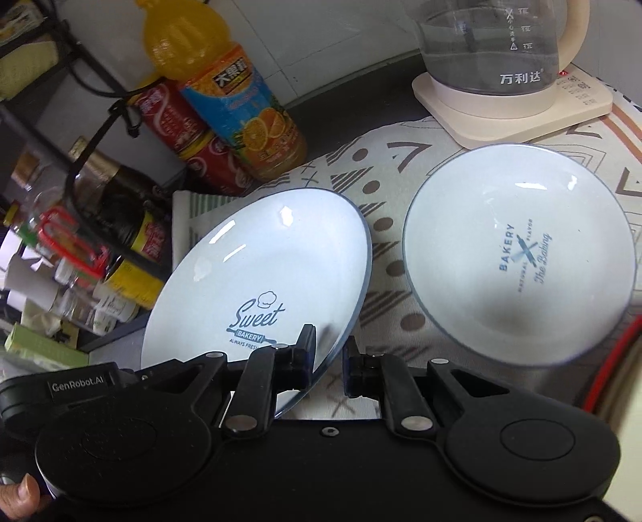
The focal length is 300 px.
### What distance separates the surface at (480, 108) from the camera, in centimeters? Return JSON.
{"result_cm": 22}

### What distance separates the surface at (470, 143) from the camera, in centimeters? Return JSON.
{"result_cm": 23}

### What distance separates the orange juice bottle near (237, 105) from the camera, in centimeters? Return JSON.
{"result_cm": 26}

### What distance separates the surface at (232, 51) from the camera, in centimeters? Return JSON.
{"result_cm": 23}

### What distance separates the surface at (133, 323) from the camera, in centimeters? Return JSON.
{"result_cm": 34}

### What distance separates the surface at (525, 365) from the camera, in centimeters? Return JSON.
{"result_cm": 14}

